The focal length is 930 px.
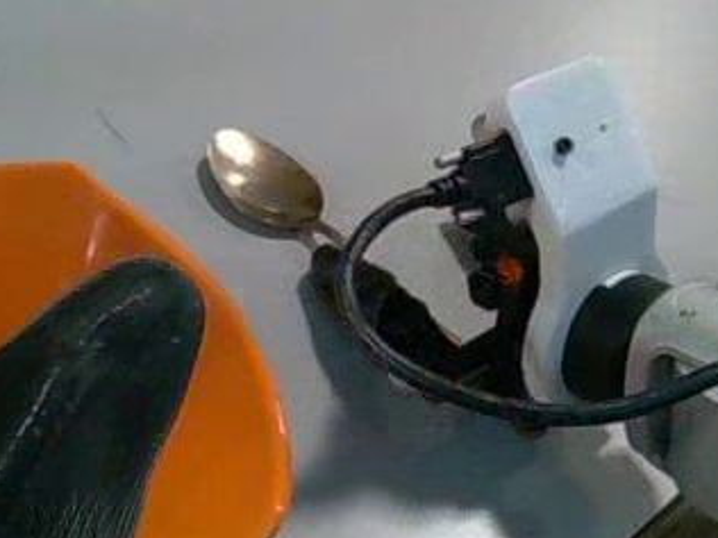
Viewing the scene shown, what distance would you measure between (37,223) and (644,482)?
0.216 m

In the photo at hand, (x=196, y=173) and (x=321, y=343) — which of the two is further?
(x=196, y=173)

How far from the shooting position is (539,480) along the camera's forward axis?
12.01 inches

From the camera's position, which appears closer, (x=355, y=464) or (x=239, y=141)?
(x=355, y=464)

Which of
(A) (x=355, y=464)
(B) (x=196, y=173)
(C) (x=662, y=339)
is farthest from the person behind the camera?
(B) (x=196, y=173)

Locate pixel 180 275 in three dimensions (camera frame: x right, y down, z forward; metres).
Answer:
(-0.019, 0.001, 0.099)

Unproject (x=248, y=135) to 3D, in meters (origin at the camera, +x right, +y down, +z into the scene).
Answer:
(-0.048, -0.059, 0.409)

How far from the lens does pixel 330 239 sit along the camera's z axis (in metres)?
0.375

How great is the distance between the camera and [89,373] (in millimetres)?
76

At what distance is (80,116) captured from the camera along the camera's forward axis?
1.359 ft

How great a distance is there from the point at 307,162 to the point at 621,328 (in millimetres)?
188

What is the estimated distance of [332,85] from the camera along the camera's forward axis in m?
0.463

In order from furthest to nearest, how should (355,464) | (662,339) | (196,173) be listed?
(196,173) > (355,464) > (662,339)

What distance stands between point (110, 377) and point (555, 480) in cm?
25.0

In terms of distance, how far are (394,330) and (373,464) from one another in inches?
1.95

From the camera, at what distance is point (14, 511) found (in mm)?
64

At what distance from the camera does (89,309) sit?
0.085 m

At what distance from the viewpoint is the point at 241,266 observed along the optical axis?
35.7 centimetres

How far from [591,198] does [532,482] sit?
101mm

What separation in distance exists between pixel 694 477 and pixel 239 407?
0.129 m

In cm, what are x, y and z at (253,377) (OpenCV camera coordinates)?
(-2.9, 3.0, 25.6)

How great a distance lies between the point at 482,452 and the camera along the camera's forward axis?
310 mm

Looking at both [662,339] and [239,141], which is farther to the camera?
[239,141]
